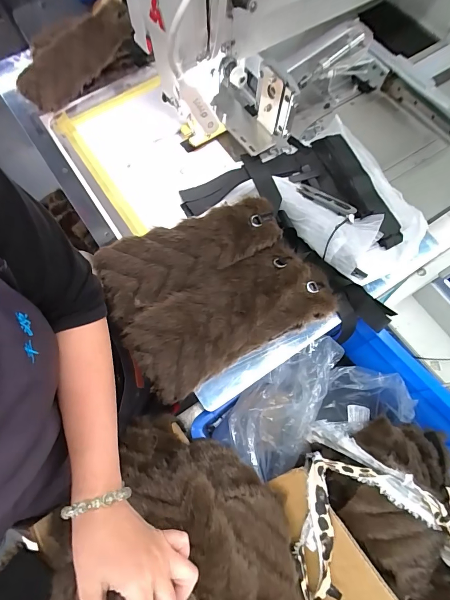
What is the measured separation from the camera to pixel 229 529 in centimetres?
34.4

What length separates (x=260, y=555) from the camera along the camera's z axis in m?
0.348

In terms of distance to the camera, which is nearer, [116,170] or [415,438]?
[415,438]

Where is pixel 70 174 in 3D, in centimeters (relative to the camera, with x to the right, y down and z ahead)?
(-27.7, -22.1, 58.9)

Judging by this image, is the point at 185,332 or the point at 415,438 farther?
the point at 415,438

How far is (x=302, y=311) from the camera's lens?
1.543 ft

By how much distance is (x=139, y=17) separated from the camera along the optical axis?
478 mm

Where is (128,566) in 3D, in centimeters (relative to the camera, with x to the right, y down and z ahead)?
(-7.8, 21.4, 24.5)

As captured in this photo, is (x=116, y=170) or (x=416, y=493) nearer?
(x=416, y=493)

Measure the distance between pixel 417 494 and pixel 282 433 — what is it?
193 millimetres

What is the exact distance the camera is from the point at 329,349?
1.625 ft

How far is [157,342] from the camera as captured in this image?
42.5cm

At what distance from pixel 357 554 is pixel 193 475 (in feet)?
0.656

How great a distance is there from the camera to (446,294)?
2.023 feet

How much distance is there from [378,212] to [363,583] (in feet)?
1.591

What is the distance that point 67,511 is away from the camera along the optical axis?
26.7 cm

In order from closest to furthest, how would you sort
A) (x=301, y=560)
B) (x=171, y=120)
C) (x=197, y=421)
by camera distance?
1. (x=301, y=560)
2. (x=197, y=421)
3. (x=171, y=120)

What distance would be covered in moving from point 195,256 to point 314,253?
0.180m

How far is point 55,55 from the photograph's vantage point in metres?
0.686

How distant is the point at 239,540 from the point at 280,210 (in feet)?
1.469

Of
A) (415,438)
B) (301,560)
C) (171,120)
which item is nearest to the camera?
(301,560)

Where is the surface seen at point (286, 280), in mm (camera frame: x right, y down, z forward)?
(87, -27, 479)

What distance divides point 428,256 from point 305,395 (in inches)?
11.62
